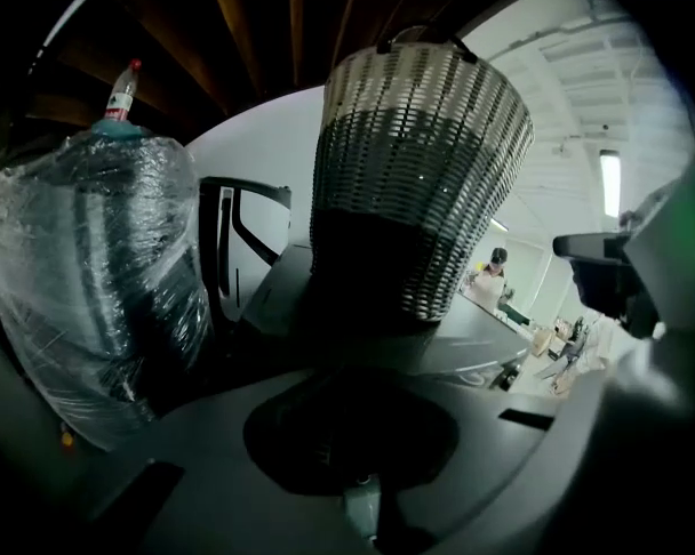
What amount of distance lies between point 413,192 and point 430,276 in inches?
4.95

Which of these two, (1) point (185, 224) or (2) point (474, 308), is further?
(2) point (474, 308)

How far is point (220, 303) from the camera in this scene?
89.5cm

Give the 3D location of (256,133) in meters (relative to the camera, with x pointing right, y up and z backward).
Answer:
(-0.717, 1.161, -1.034)

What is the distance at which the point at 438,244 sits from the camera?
23.2 centimetres

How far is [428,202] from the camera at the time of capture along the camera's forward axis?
0.679ft

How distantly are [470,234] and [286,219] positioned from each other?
3.274 ft

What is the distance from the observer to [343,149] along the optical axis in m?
0.224

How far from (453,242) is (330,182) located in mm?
211

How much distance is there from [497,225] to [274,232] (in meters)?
5.559

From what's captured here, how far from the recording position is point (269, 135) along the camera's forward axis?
1063 mm

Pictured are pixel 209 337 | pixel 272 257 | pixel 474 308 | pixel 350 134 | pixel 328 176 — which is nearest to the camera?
pixel 350 134

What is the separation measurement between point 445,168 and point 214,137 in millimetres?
1760

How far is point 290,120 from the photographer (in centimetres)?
105.2

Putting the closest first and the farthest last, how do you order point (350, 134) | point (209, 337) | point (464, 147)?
1. point (464, 147)
2. point (350, 134)
3. point (209, 337)

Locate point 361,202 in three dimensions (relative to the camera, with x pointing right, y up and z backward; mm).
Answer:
(20, 104, -227)

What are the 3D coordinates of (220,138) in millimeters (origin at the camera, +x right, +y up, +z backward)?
(-1032, 1142, -973)

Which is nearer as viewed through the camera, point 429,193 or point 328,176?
point 429,193

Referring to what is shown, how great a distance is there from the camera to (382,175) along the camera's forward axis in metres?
0.205

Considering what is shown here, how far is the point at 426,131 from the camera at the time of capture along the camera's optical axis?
0.169 meters

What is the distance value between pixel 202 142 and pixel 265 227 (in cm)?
111.1

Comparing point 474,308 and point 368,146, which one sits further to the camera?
point 474,308

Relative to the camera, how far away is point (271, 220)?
931mm
